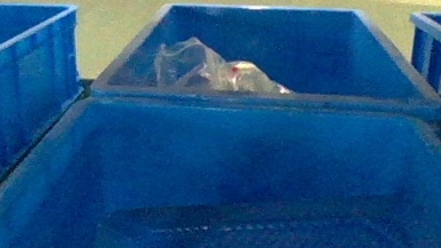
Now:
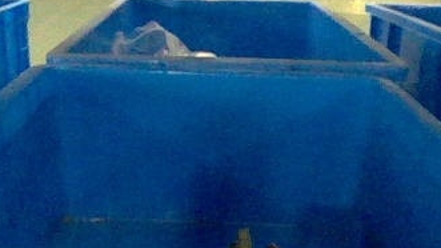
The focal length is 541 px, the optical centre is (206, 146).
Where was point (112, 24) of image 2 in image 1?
[155, 37]
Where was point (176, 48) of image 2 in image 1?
[215, 63]
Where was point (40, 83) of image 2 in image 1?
[86, 117]
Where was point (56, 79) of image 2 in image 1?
[101, 113]
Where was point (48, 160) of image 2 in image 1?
[92, 189]
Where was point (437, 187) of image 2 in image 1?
out of view
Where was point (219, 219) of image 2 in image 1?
hidden
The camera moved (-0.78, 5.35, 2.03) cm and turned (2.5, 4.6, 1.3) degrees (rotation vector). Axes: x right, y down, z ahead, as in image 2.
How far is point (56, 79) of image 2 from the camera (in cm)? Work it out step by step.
In image 1: (101, 113)
Lens distortion: small
Without the rotation = (101, 113) rotated by (-2.5, -4.6, -1.3) degrees = (55, 139)
Shift in y = 139 - 79 = 60 px
Pixels from centre = 139 - 146 = -7 px
Depth = (focal length * move down - pixels from centre * move ahead) / shift = (541 * 5.35 - (-7) * 2.03) / 60 = (2894.35 - (-14.21)) / 60 = 2908.56 / 60 = 48.5 cm
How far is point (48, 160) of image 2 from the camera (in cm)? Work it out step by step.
In image 1: (92, 189)
Lens distortion: small
Without the rotation = (92, 189) rotated by (-2.5, -4.6, -1.3) degrees = (46, 217)
Shift in y = 217 - 160 = 57 px
Pixels from centre = 217 - 146 = 71 px
Depth = (focal length * move down - pixels from centre * move ahead) / shift = (541 * 5.35 - 71 * 2.03) / 57 = (2894.35 - 144.13) / 57 = 2750.22 / 57 = 48.2 cm
